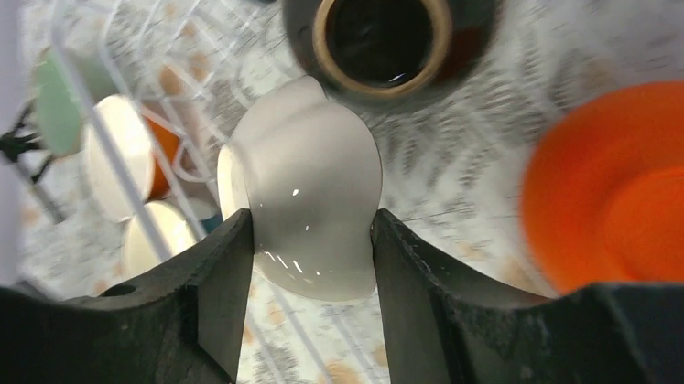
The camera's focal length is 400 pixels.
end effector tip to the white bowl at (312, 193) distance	1.6cm
